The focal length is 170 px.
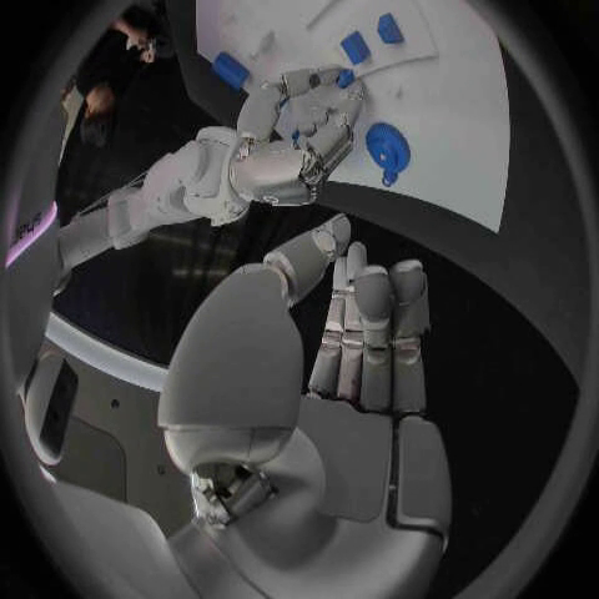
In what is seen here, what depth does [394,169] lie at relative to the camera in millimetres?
172

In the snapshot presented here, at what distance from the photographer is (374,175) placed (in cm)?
23.9

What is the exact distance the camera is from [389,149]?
151 millimetres

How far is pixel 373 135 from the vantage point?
158 millimetres

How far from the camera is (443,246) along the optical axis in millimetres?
247

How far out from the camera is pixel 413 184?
0.188 meters
